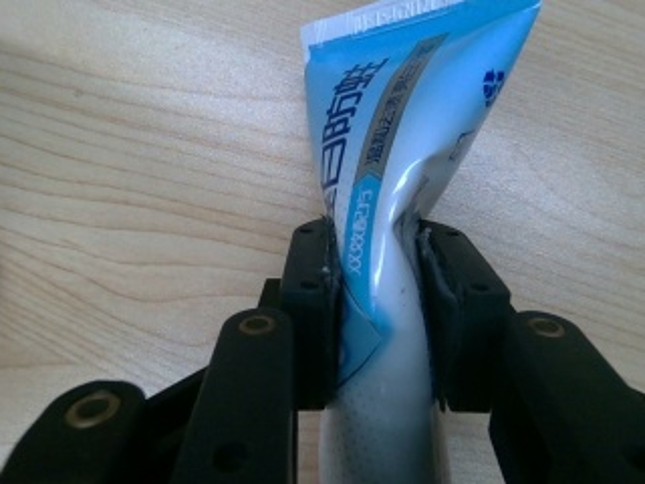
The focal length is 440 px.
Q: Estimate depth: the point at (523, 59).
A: 12.3 cm
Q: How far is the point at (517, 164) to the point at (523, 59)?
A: 3.1 cm
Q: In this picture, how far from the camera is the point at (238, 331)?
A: 7.1 cm
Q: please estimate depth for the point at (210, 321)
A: 12.1 cm
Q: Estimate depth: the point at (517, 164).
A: 12.0 cm
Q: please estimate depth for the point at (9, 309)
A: 12.3 cm
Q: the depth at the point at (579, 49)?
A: 12.2 cm
